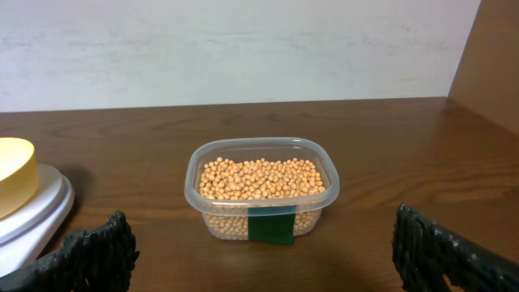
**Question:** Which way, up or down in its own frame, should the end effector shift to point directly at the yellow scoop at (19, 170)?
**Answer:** To aim directly at the yellow scoop at (19, 170), the end effector must shift, in its own frame, down.

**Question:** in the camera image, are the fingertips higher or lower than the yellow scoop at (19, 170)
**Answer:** In the camera image, the fingertips appear lower than the yellow scoop at (19, 170).

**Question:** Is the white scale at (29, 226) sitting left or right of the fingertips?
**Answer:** Relative to my fingers, the white scale at (29, 226) is on my left.

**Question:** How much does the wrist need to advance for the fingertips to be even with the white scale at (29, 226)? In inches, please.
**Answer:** The gripper's remaining advance to be level with the white scale at (29, 226) is 5.4 in.

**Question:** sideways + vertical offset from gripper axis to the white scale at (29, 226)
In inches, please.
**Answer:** The alignment correction needed for the white scale at (29, 226) in the gripper frame is 9.3 in to the left and 4.6 in down.

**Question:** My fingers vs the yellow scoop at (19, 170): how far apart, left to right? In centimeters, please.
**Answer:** Relative to the jaws, the side-to-side position of the yellow scoop at (19, 170) is 24.2 cm to the left.

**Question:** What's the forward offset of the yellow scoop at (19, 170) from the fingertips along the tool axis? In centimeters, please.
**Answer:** To be level with the yellow scoop at (19, 170), the gripper must still advance 15.5 cm.

